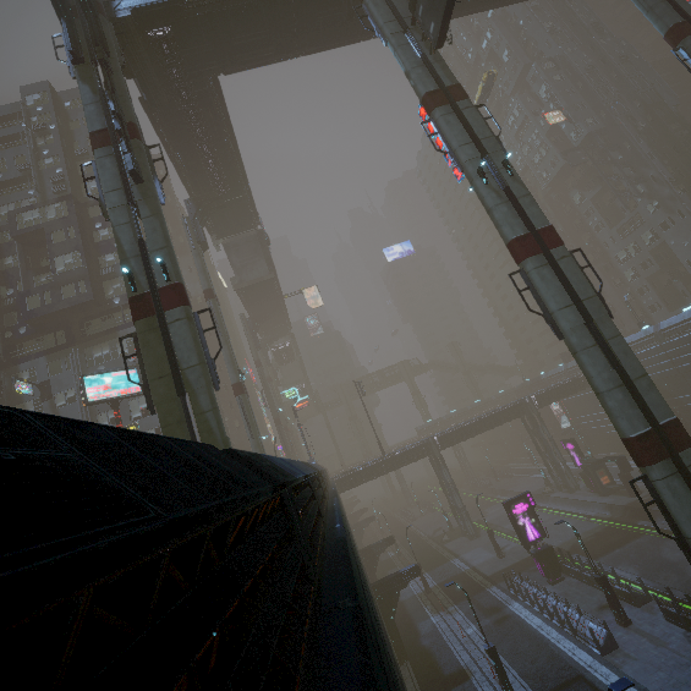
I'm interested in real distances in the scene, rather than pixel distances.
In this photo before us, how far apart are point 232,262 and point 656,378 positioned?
52.4 m

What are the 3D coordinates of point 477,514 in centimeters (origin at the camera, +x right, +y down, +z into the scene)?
(1989, 2534, 6017)

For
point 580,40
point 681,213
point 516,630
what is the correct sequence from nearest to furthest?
1. point 516,630
2. point 681,213
3. point 580,40

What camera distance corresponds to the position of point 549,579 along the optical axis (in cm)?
2899

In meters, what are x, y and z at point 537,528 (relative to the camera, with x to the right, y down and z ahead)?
(14.38, 13.69, 29.96)

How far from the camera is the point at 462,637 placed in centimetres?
2691

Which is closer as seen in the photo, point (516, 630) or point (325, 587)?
point (325, 587)

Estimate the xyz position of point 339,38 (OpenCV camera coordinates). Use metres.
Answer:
(-0.47, -22.86, 28.25)

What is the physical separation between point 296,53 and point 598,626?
40.8 m

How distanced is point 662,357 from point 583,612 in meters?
33.0

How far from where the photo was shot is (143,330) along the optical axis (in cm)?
1515

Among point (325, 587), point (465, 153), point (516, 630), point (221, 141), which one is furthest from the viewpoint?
point (221, 141)

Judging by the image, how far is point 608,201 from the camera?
2414 inches

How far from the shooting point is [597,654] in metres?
20.5

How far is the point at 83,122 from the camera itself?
42.1 metres

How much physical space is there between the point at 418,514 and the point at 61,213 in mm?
68407

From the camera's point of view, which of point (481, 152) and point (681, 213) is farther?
point (681, 213)

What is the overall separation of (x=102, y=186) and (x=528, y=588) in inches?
1408

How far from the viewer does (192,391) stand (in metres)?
14.6

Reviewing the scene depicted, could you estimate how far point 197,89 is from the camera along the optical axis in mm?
27924

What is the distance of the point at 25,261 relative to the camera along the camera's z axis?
3699 cm

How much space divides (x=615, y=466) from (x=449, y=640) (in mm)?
36694
